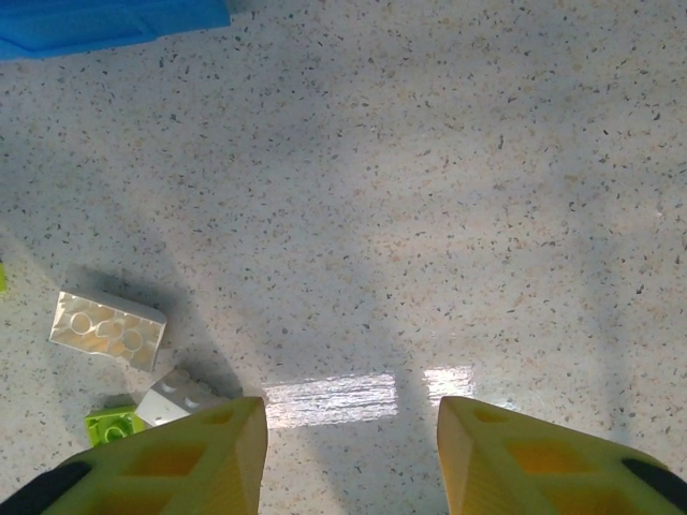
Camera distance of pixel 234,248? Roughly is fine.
255 mm
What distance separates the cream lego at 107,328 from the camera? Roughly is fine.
241 mm
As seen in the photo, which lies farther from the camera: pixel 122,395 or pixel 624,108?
Pixel 122,395
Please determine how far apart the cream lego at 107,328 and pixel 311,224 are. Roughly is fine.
133 mm
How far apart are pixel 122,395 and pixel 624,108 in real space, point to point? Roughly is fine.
348 mm
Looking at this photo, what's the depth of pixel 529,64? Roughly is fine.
233 mm
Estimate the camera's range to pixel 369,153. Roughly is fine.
243 mm
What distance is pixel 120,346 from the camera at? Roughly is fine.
242 mm
